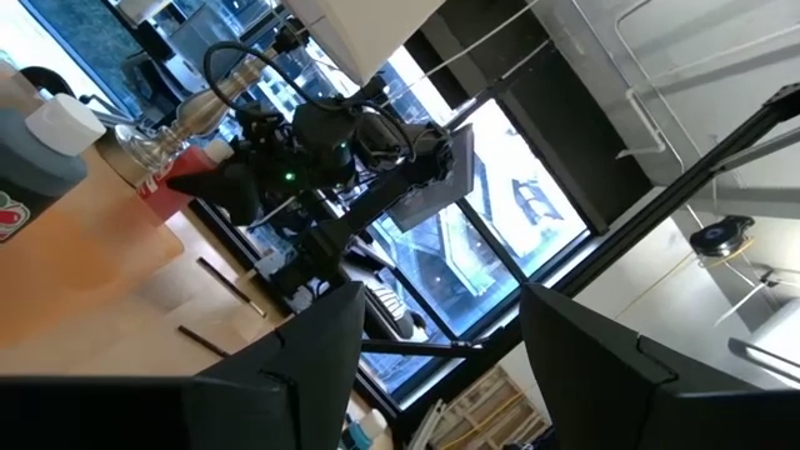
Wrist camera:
Determine whether the white cap at (65,125) is within 9 centimeters of the end-effector fingertips.

nope

